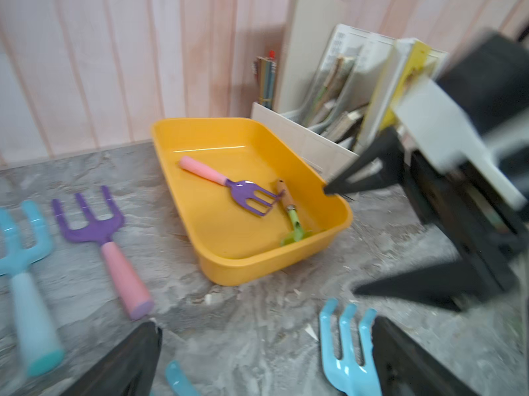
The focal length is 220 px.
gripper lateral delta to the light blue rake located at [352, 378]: right: 95 mm
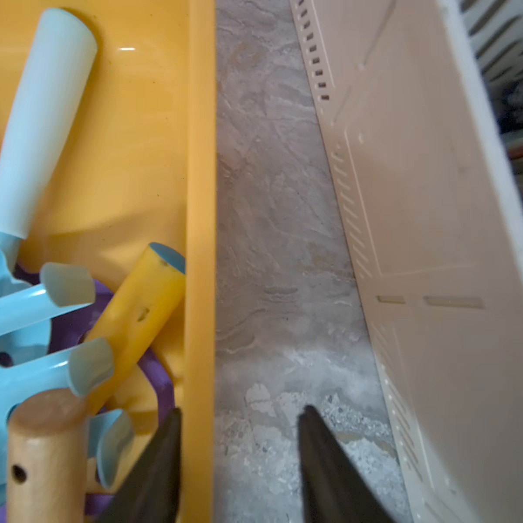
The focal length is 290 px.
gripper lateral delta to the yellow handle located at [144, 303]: left: 41 mm
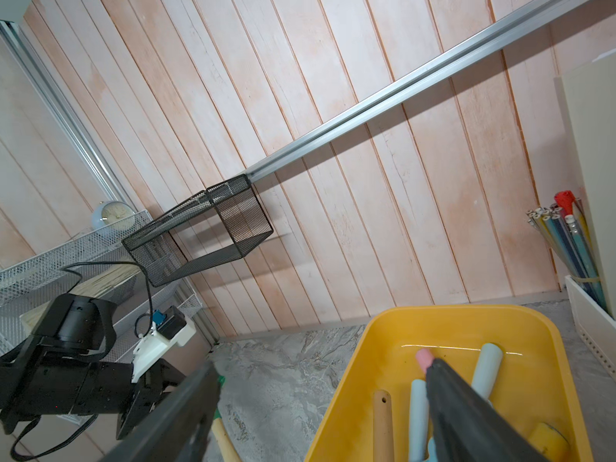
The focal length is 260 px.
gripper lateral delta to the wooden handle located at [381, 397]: right: 71 mm
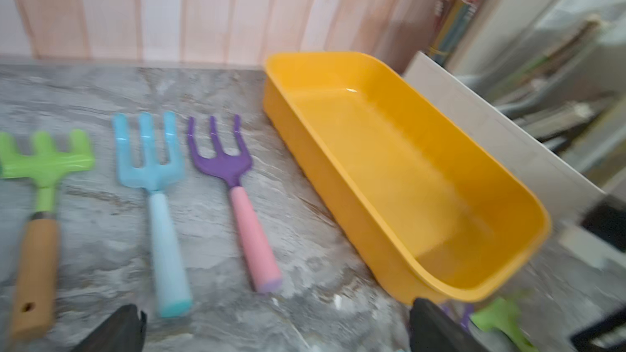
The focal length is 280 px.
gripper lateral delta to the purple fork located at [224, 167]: left: 58 mm
